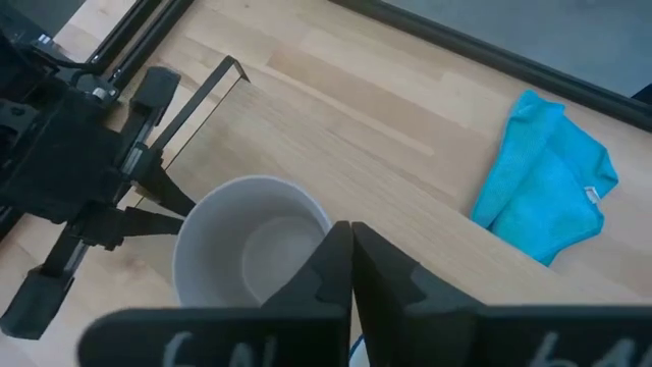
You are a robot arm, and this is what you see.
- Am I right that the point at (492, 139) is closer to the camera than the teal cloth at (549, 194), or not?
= No.
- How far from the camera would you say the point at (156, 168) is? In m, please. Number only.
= 0.236
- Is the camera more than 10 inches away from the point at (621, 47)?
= Yes.
